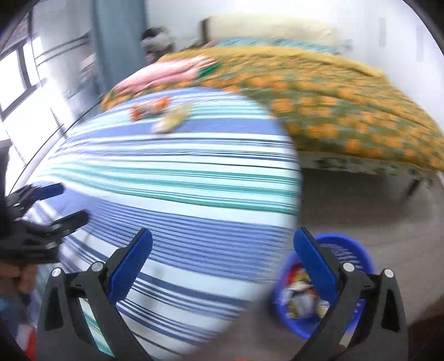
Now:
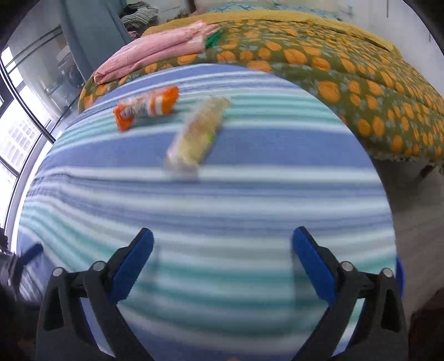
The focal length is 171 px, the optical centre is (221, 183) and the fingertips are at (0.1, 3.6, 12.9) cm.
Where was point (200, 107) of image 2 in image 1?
[177, 107]
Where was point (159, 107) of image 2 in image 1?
[155, 109]
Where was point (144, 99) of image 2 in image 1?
[147, 104]
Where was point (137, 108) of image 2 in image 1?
[143, 109]
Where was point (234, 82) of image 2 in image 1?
[203, 99]
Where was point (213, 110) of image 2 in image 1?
[183, 108]
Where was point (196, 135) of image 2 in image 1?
[170, 118]
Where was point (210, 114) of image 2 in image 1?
[181, 110]
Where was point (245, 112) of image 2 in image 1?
[203, 112]
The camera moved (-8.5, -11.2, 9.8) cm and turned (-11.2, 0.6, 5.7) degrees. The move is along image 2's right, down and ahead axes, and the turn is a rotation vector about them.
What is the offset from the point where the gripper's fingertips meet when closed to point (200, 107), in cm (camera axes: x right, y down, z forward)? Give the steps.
Same point in image 1: (177, 107)
Lens distortion: too large to triangulate
Depth by eye ≈ 16.2 cm
Right of the camera ≈ -2.2 cm
Down from the camera ≈ -7.8 cm
Offset = (right, down, depth) - fingertips = (-2.2, -7.8, 16.2) - (0.1, 3.6, 12.9) = (-2.3, -11.4, 3.3) cm
Would closing now pinch that exact spot? no
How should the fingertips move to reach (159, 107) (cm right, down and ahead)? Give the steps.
Same point in image 1: (155, 109)
Lens distortion: too large to triangulate
Depth by eye ≈ 18.4 cm
Right of the camera ≈ -7.6 cm
Down from the camera ≈ -9.3 cm
Offset = (right, down, depth) - fingertips = (-7.6, -9.3, 18.4) - (0.1, 3.6, 12.9) = (-7.7, -12.9, 5.5) cm
Would closing now pinch that exact spot? no
